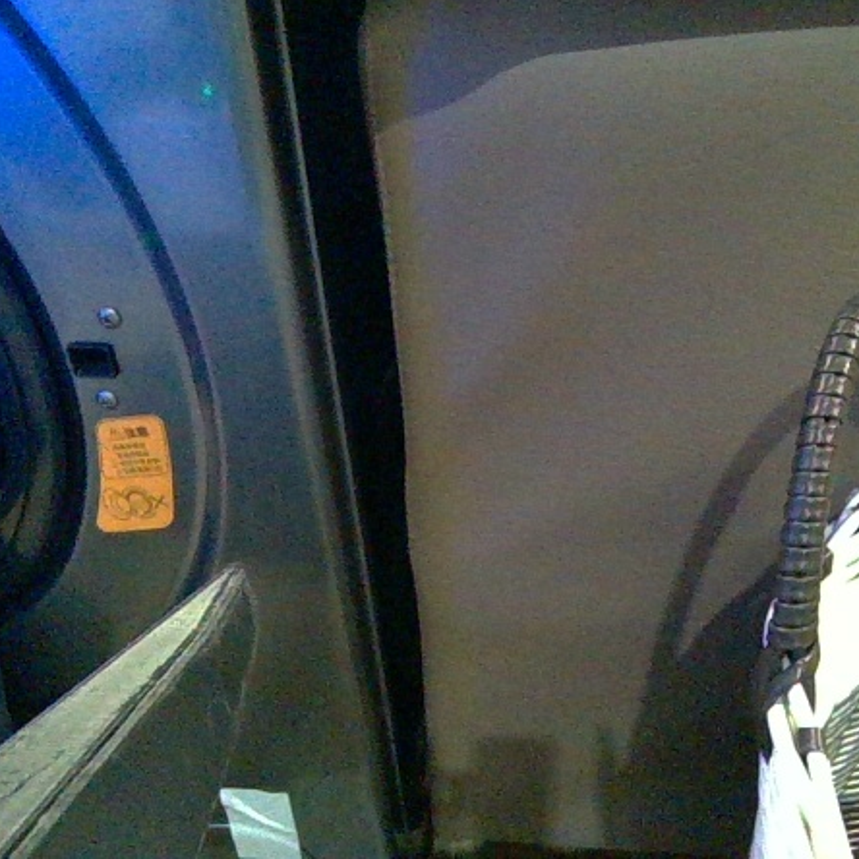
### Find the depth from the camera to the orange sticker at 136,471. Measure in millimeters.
approx. 323 mm

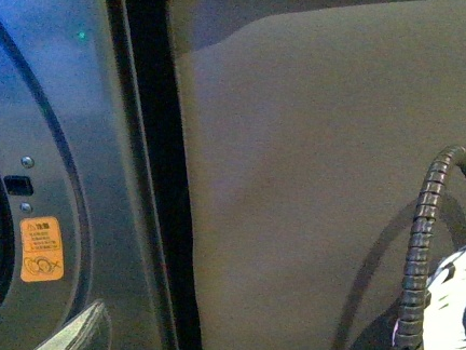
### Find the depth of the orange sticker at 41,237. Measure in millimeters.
approx. 320 mm

